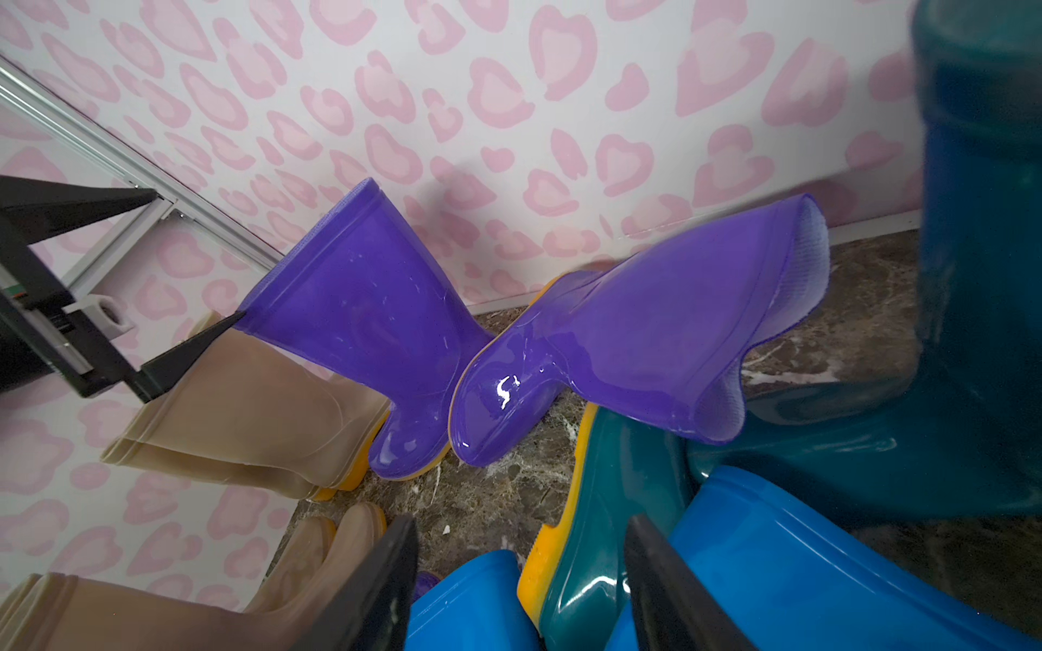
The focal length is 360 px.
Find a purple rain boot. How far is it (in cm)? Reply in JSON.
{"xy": [642, 333], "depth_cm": 24.8}
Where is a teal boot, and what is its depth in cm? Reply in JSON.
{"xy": [928, 446], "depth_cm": 17.0}
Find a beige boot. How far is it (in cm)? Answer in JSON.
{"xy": [255, 423], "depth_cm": 44.6}
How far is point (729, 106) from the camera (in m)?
0.297
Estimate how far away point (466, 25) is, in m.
0.303
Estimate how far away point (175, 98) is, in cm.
44.9
